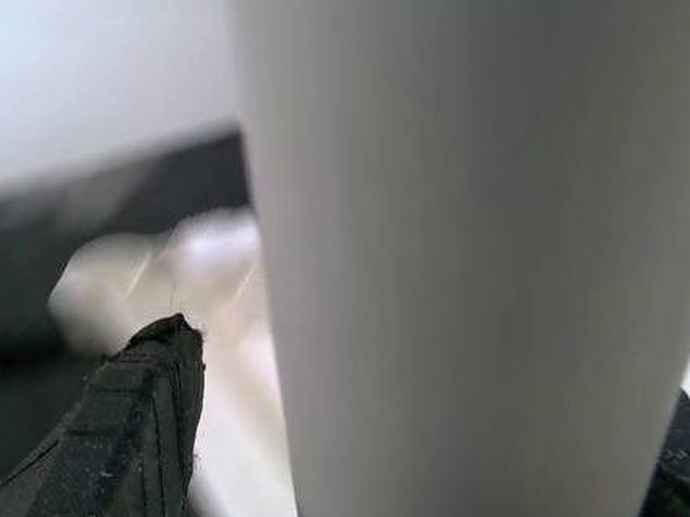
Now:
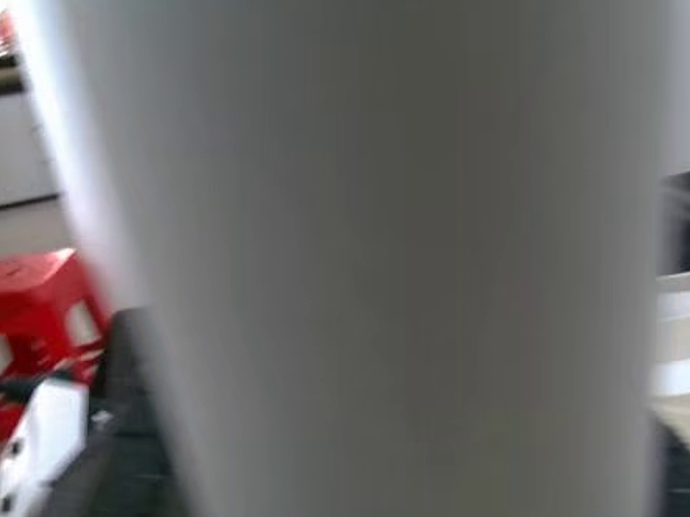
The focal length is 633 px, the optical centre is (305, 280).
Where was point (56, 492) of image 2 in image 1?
on the gripper
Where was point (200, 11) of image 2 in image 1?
out of view
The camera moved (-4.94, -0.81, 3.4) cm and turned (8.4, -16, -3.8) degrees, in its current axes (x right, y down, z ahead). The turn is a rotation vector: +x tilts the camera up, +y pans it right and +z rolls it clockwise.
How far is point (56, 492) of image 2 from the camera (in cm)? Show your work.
Match in image 1: it moves with the camera, so can't triangulate
Estimated depth ≈ 6.8 cm
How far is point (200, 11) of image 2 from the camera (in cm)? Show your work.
Match in image 1: out of view, so can't triangulate
Estimated depth ≈ 4.3 cm
